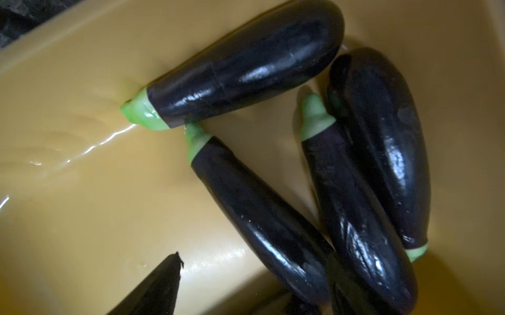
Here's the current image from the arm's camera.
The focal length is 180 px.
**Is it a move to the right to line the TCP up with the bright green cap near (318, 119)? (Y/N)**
Y

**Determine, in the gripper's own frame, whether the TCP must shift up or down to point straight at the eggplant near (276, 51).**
up

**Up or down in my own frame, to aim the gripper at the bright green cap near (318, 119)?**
up

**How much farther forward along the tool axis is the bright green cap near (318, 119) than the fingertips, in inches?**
2.5

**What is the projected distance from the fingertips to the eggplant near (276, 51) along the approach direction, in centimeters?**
5.3

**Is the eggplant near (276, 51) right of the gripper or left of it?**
right

